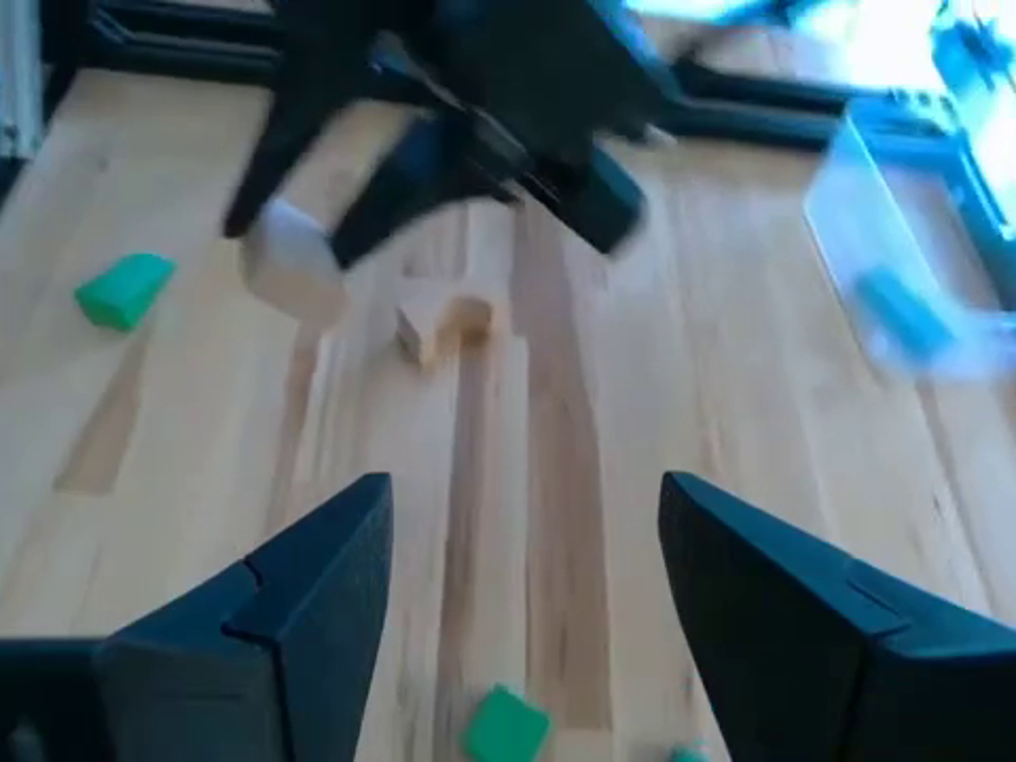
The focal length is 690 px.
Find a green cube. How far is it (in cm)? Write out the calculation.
Location: (115, 297)
Endpoints: (90, 318), (173, 263)
Apparent size = √((173 − 90)² + (318 − 263)²) = 100 px
True size ≈ 6.1 cm
Depth = focal length × true size / apparent size = 690 × 6.1 / 100 = 42.1 cm
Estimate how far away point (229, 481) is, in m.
0.379
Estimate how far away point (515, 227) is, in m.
0.502
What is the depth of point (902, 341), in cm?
47.6
